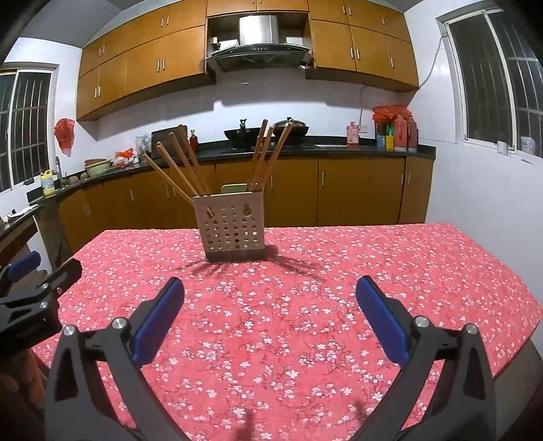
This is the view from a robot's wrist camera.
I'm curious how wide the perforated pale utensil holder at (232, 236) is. 0.126 m, roughly.
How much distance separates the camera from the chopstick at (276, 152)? 0.320 m or so.
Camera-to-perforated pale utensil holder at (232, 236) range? The perforated pale utensil holder at (232, 236) sits about 0.401 m away.
